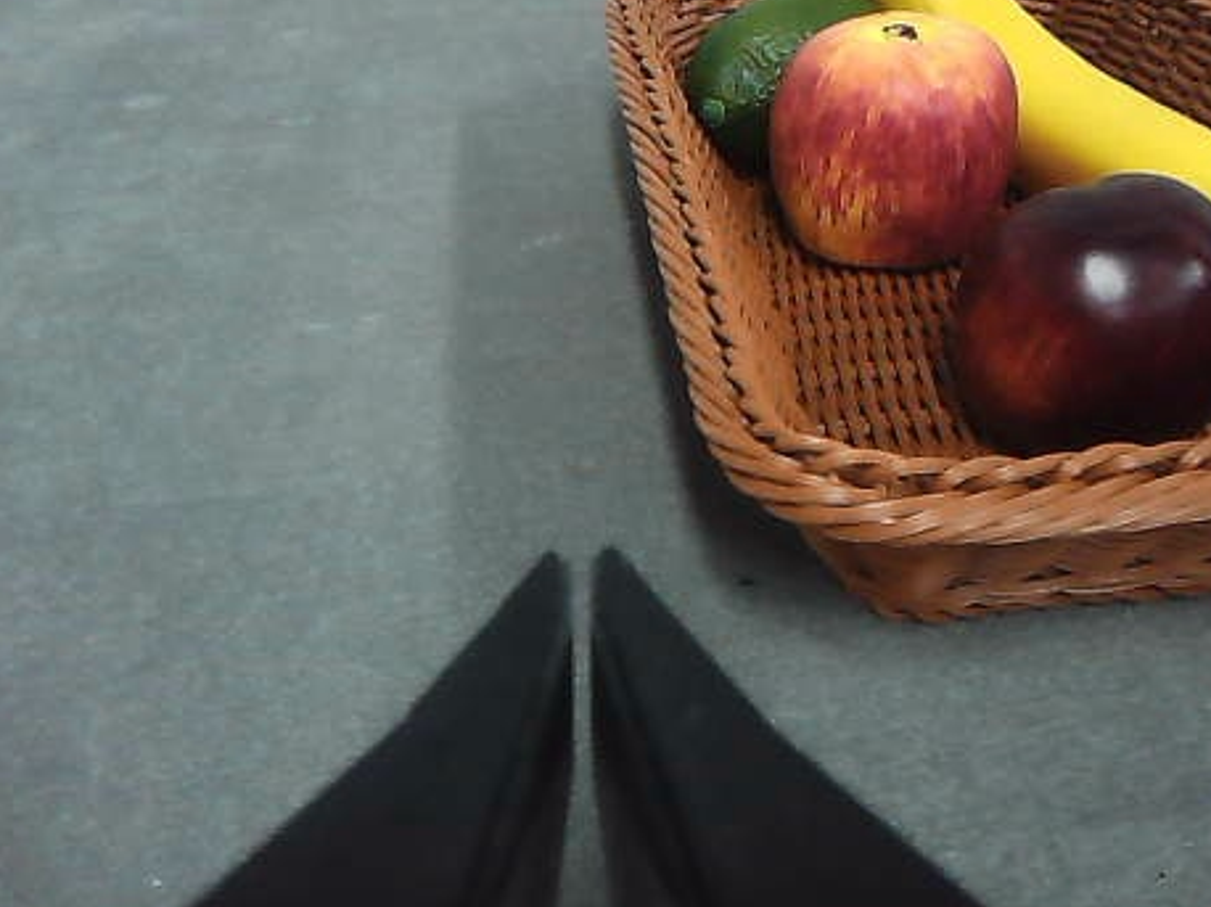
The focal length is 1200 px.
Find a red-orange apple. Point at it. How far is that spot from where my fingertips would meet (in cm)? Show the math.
Where the fingertips would meet: pixel (592, 586), depth: about 12.3 cm
Red-orange apple: pixel (895, 99), depth: about 31.9 cm
Ahead = object depth - fingertip depth = 31.9 - 12.3 = 19.6 cm
Right of the fingertips: about 8.2 cm
Down from the fingertips: about -8.2 cm
Straight-line distance = sqrt(ahead^2 + right^2 + down^2) = sqrt(19.6^2 + 8.2^2 + (-8.2)^2) = 22.8 cm
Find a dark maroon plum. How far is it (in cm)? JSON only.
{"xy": [1106, 302], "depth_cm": 25.6}
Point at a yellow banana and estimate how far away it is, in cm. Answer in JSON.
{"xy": [1088, 125], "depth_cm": 34.7}
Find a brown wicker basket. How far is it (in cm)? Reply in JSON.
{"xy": [818, 387], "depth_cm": 31.5}
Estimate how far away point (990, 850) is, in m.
0.219
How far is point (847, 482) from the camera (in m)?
0.213
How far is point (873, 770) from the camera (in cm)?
23.3
